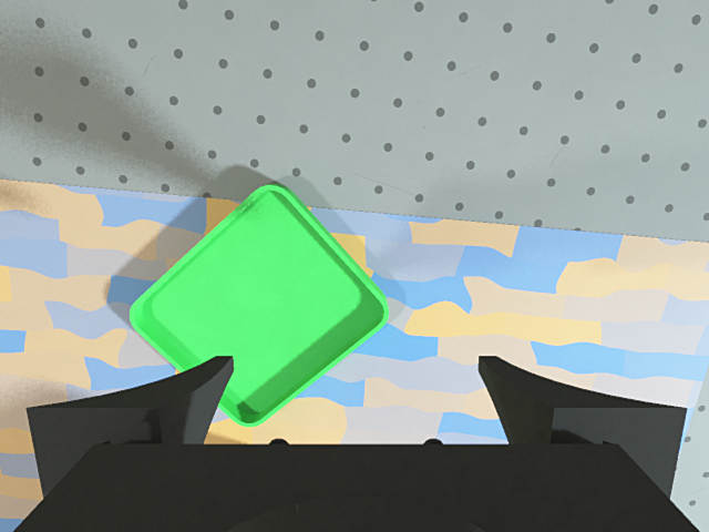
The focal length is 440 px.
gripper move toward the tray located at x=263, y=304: 0.048 m left, 0.000 m up, 0.068 m forward.
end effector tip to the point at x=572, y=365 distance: 0.145 m.
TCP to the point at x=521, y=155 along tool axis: 0.070 m.
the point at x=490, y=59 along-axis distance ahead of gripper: 0.069 m.
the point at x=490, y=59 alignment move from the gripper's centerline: 0.062 m right, 0.118 m up.
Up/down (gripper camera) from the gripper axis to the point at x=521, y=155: Up.
